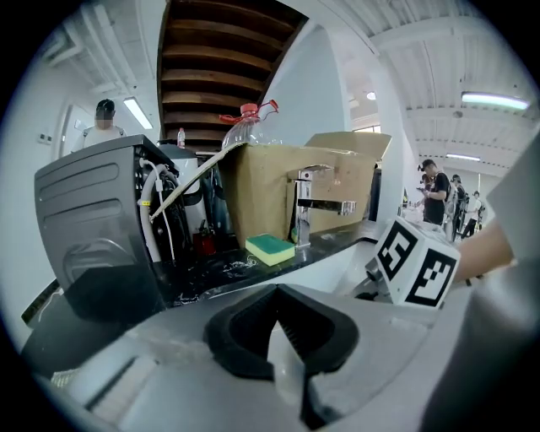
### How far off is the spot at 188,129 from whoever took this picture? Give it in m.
1.409

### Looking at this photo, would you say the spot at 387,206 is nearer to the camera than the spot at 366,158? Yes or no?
No

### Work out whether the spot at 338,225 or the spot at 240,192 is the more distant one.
spot at 338,225

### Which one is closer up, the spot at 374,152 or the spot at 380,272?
spot at 380,272

